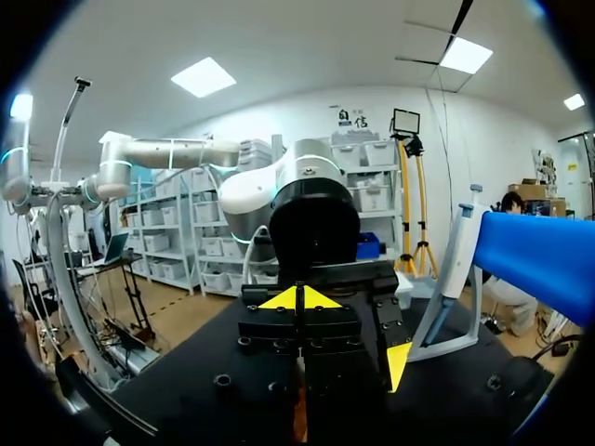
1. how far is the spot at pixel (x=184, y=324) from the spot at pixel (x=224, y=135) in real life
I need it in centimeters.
253.7
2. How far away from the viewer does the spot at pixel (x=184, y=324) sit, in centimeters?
147.7
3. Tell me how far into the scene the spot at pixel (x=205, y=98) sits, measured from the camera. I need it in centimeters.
211.7
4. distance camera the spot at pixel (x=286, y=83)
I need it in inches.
81.6
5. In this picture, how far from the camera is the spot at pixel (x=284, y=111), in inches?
93.1
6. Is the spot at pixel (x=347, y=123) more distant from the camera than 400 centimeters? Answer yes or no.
No.
